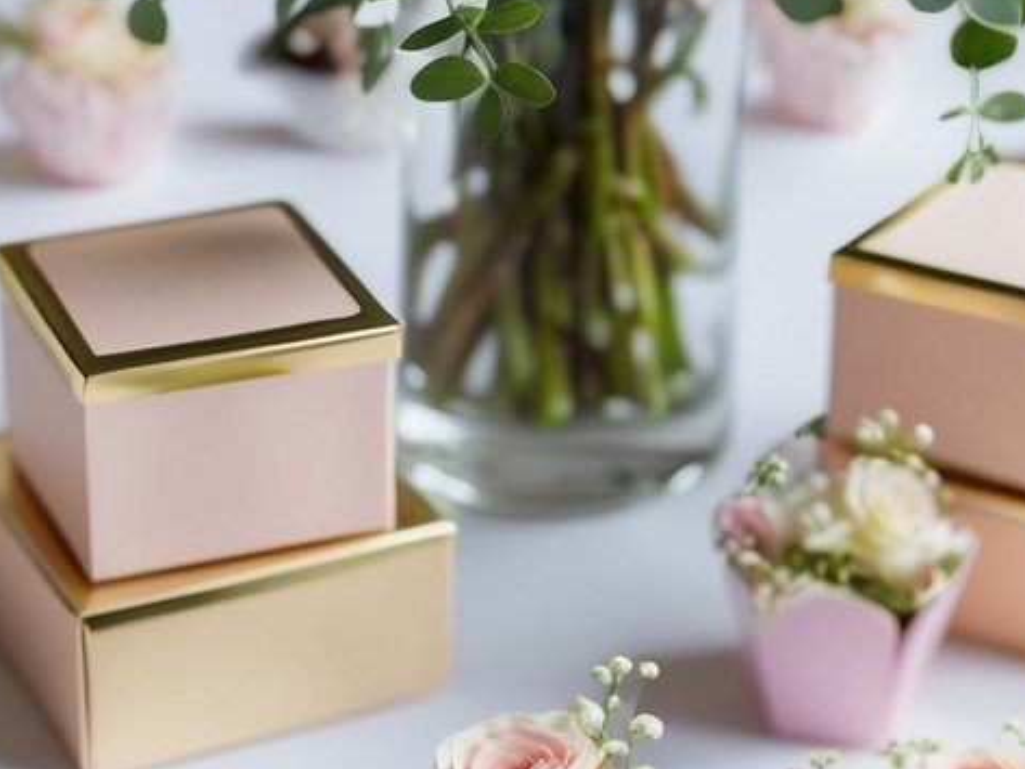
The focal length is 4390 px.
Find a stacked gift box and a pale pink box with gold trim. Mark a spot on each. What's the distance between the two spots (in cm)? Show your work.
Stacked gift box: pixel (198, 490), depth ≈ 90.4 cm
Pale pink box with gold trim: pixel (196, 390), depth ≈ 89.3 cm
Gap in the image plane ≈ 2.1 cm
Depth gap = 90.4 - 89.3 = 1.1 cm
Total distance = √(gap in the image plane² + depth gap²) = √(2.1² + 1.1²) = 2.4 cm
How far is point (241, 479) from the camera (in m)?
0.907
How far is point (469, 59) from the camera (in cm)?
87.1
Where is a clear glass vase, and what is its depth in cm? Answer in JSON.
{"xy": [581, 258], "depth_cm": 99.1}
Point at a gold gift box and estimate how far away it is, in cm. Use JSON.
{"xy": [202, 624], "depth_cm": 90.6}
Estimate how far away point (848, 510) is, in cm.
91.6
